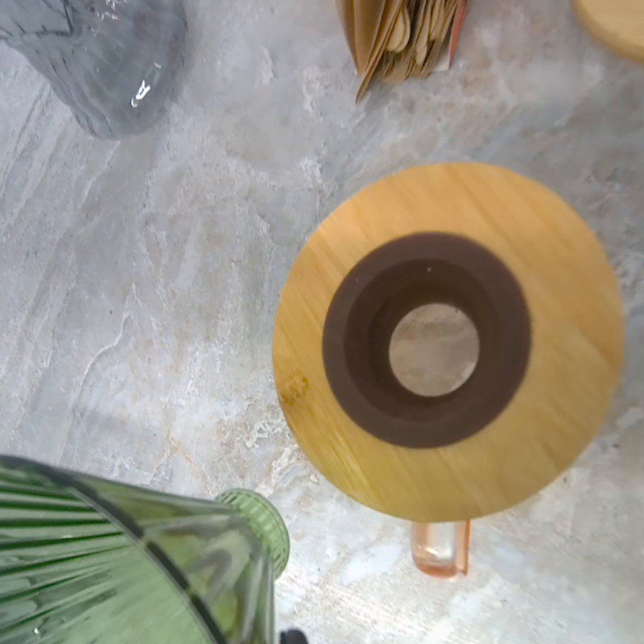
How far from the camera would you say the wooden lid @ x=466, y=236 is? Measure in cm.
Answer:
Depth: 13.7 cm.
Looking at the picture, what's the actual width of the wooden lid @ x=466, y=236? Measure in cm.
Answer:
Something like 9.8 cm.
